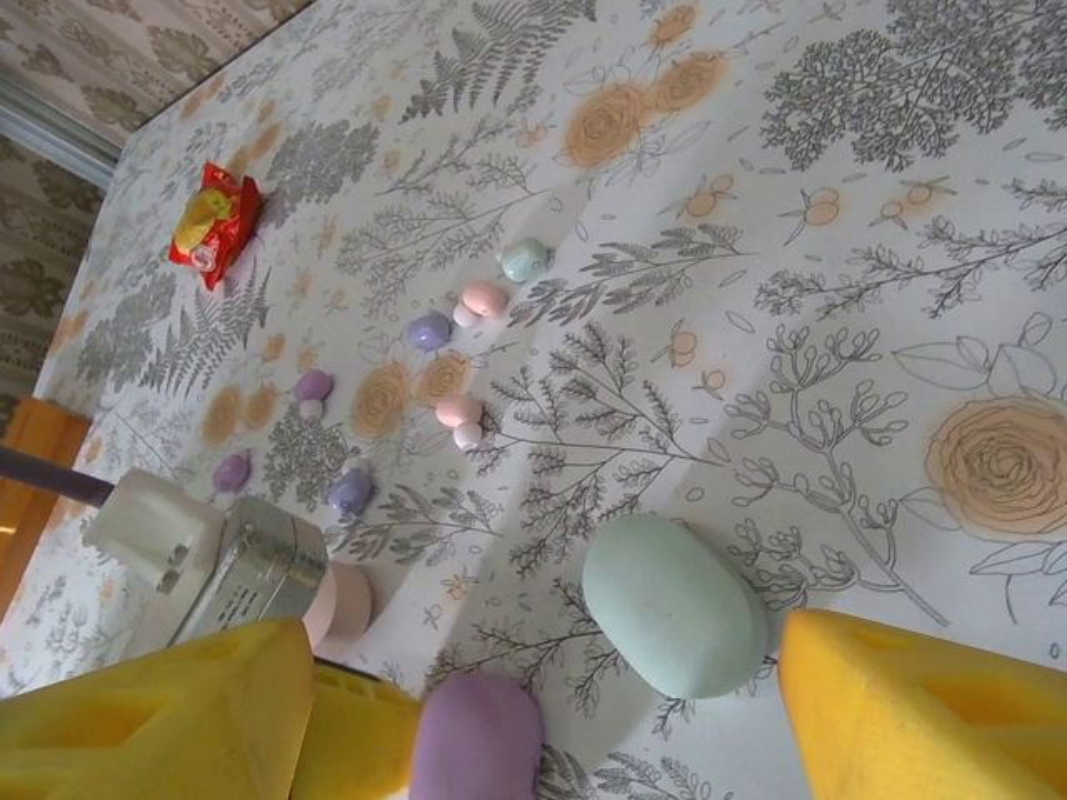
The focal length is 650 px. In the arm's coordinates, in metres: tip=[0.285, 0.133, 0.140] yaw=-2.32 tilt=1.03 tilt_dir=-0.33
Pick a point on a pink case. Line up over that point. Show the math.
Pink case: at (342, 605)
Going straight down, the gripper lands at: (771, 675)
Gap right in the image ≈ -0.170 m
Gap up in the image ≈ 0.034 m
Image right, in the arm's axes = (cos(yaw), sin(yaw)) = (cos(-2.32), sin(-2.32)) = (-0.681, -0.732)
Image up, in the arm's axes = (-sin(yaw), cos(yaw)) = (0.732, -0.681)
Move = gap right × image right + gap up × image up = -0.170 × (-0.681, -0.732) + 0.034 × (0.732, -0.681) = (0.141, 0.101) m
Target = tip + move = (0.285, 0.133) + (0.141, 0.101) = (0.426, 0.234) m
Distance to move = √(0.141² + 0.101²) = 0.173 m
Already lined up (within 0.02 m)? 0.173 ≥ 0.02, so no
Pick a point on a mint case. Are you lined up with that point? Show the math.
Mint case: at (676, 605)
Going straight down, the gripper lands at: (771, 675)
Gap right in the image ≈ -0.022 m
Gap up in the image ≈ 0.019 m
Image right, in the arm's axes = (cos(yaw), sin(yaw)) = (cos(-2.32), sin(-2.32)) = (-0.681, -0.732)
Image up, in the arm's axes = (-sin(yaw), cos(yaw)) = (0.732, -0.681)
Move = gap right × image right + gap up × image up = -0.022 × (-0.681, -0.732) + 0.019 × (0.732, -0.681) = (0.029, 0.003) m
Target = tip + move = (0.285, 0.133) + (0.029, 0.003) = (0.314, 0.136) m
Distance to move = √(0.029² + 0.003²) = 0.029 m
Lined up (within 0.02 m)? 0.029 ≥ 0.02, so no
